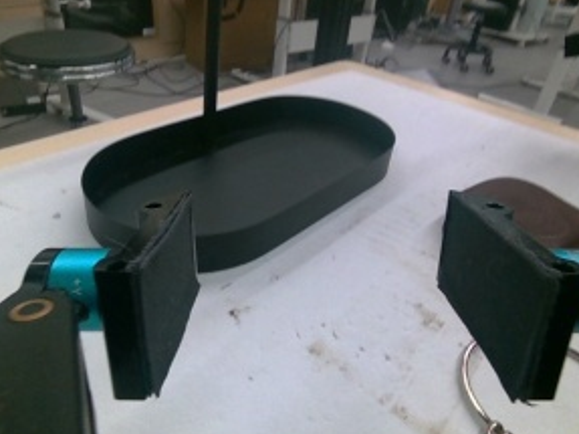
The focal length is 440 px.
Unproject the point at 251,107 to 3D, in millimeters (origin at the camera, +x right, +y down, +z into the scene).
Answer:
(-39, -112, 449)

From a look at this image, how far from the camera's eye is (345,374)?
0.23 metres

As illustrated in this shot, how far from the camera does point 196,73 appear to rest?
2585 mm

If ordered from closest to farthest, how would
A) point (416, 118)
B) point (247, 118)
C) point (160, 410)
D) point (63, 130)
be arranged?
point (160, 410) < point (247, 118) < point (416, 118) < point (63, 130)

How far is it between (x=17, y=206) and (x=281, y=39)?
2.15m

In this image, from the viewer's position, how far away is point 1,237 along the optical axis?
28.4 centimetres

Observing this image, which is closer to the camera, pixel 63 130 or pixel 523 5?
pixel 63 130

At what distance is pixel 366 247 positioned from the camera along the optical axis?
31.7cm

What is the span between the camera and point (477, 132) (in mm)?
526

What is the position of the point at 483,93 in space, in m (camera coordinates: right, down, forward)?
(1.239, -0.789, 2.821)

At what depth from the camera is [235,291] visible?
266mm

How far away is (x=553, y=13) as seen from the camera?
14.023 ft

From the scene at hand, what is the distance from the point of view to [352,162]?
1.400ft

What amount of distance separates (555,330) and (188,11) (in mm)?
2794

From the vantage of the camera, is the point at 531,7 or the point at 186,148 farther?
the point at 531,7

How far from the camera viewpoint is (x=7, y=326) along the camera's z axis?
0.06 metres

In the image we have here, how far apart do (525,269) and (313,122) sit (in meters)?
0.42

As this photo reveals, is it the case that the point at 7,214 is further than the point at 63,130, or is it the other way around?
the point at 63,130

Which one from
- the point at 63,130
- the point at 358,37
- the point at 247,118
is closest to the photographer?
the point at 247,118

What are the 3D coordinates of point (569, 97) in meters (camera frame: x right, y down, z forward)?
(1.853, -0.788, 2.914)

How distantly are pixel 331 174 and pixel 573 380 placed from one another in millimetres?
237

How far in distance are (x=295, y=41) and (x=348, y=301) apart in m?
2.20

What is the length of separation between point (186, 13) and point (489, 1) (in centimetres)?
256.9
